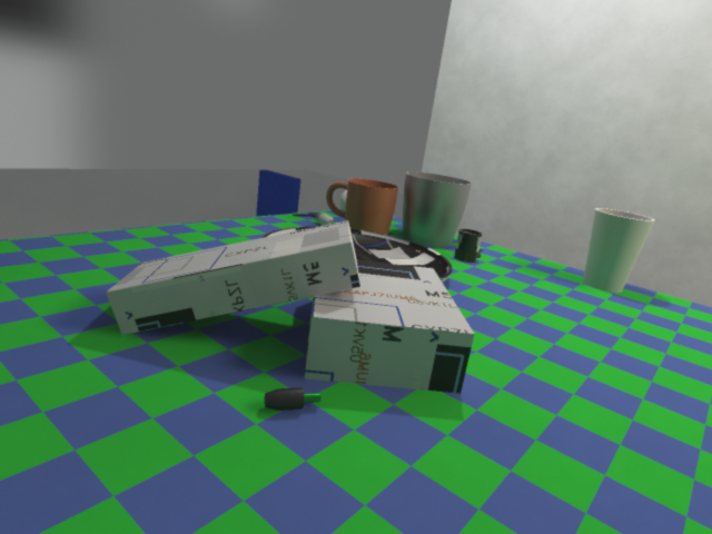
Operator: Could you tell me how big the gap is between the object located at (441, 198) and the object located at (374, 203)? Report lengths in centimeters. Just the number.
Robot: 0.9
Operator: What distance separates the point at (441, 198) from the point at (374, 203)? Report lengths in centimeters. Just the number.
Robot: 9.2
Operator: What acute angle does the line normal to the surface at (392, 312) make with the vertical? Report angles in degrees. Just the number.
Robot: 0
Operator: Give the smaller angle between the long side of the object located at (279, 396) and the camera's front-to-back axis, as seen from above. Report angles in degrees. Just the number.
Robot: 70
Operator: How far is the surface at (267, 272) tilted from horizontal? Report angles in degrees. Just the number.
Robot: 90
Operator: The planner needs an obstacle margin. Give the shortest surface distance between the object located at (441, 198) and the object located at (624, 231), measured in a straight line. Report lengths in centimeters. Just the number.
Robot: 16.5
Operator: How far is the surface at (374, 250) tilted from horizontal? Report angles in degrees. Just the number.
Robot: 1
